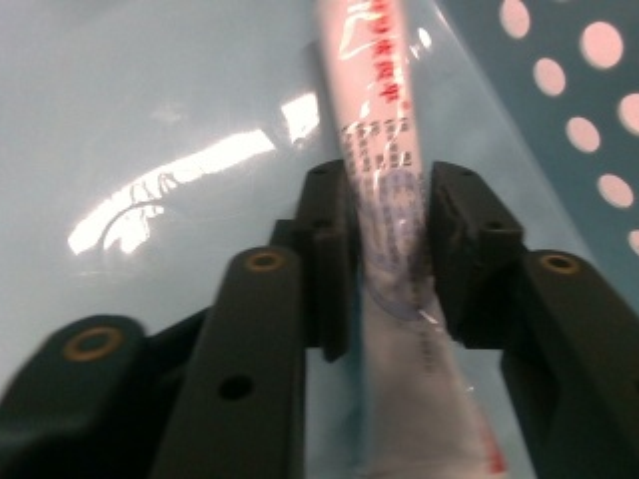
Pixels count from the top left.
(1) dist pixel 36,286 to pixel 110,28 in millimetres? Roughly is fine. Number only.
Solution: 63
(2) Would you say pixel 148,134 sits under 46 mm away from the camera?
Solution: No
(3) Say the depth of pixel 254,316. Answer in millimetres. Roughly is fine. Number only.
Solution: 63
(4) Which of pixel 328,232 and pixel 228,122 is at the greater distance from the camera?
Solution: pixel 228,122
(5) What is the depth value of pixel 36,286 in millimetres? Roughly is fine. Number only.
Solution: 108
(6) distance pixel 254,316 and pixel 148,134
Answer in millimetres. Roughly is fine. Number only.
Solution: 65
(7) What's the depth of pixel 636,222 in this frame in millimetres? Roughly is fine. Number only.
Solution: 91
